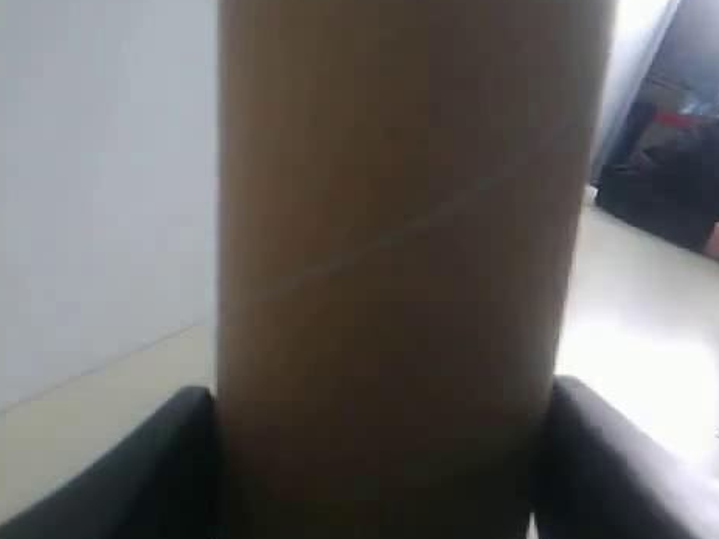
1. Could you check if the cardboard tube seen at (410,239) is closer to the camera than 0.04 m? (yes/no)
no
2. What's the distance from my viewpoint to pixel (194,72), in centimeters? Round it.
The camera is 69 cm from pixel (194,72).
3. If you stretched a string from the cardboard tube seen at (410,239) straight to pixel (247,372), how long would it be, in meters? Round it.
Estimated: 0.03 m.
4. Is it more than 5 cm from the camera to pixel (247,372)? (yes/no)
yes
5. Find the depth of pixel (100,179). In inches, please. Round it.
Somewhere near 27 in.
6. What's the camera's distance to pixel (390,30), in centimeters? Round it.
Its depth is about 8 cm.
